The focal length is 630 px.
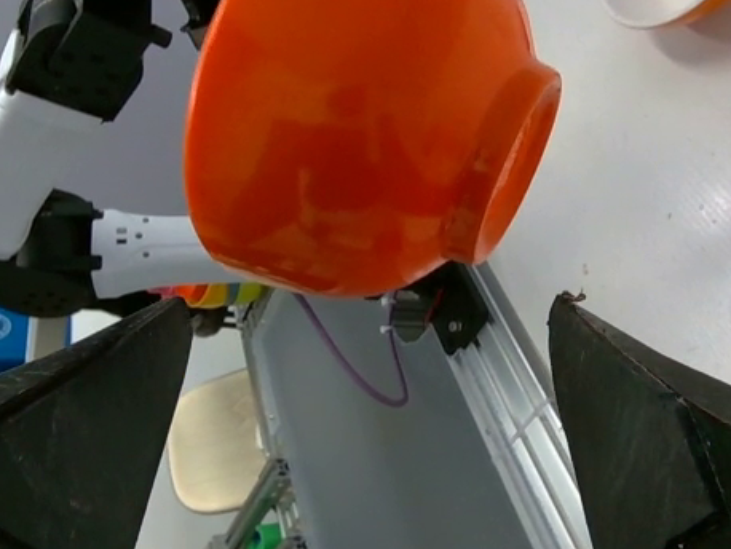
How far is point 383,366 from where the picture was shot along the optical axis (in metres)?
0.76

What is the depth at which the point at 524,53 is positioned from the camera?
141 mm

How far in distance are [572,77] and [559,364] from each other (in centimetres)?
44.9

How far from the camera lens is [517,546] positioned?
544 mm

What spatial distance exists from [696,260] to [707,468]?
1.268 feet

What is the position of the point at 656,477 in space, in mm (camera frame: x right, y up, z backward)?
(42, -29, -90)

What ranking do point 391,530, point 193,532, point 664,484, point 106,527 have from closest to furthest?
point 664,484
point 106,527
point 391,530
point 193,532

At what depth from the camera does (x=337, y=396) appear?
864 mm

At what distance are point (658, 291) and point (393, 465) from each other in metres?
0.39

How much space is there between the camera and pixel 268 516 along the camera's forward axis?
3.366 feet

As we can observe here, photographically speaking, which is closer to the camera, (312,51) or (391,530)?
(312,51)

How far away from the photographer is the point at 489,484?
0.58 metres

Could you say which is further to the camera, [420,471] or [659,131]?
[420,471]

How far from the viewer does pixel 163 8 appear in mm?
666

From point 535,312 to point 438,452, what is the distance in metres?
0.20

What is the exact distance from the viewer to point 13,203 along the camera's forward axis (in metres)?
0.42

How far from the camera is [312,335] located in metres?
0.95

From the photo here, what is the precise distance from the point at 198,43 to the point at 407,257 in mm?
147

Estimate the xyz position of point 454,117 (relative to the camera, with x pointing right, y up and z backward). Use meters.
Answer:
(0.019, 0.033, -0.130)

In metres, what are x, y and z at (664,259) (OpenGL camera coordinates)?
(0.212, 0.011, -0.436)

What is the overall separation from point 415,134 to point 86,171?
30.65 inches

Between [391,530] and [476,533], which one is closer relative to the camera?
[476,533]

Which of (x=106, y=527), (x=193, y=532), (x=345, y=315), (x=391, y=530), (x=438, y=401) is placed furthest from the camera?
(x=193, y=532)
